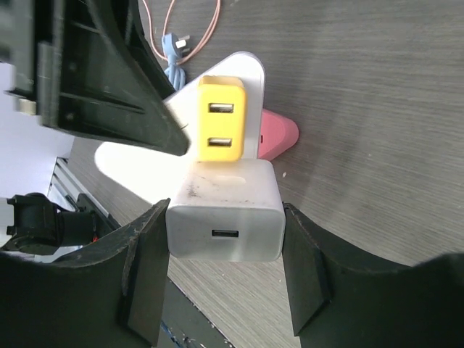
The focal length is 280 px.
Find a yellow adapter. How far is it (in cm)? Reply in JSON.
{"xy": [221, 93], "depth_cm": 13.9}
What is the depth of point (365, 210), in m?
0.230
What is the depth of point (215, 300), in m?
0.325
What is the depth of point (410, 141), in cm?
21.4
